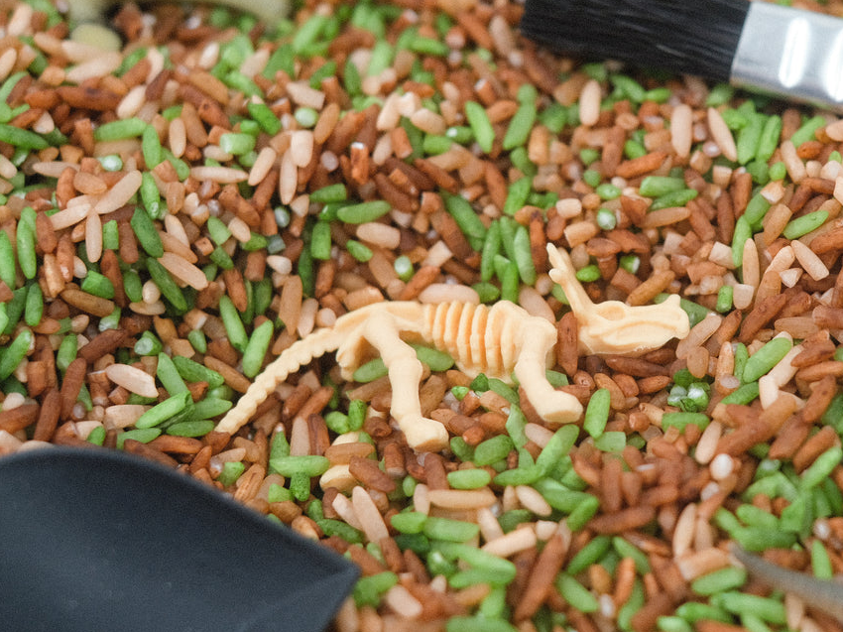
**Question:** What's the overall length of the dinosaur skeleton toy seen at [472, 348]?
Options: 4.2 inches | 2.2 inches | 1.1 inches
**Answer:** 2.2 inches

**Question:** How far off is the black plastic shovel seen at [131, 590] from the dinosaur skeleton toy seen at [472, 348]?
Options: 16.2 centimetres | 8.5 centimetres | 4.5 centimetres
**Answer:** 4.5 centimetres

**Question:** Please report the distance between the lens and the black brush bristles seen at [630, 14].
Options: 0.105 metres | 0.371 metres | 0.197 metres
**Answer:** 0.197 metres

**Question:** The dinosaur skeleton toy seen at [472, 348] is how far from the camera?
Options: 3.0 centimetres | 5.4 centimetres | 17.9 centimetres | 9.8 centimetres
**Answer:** 17.9 centimetres

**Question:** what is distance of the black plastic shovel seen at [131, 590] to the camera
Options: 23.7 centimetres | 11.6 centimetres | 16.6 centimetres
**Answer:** 16.6 centimetres

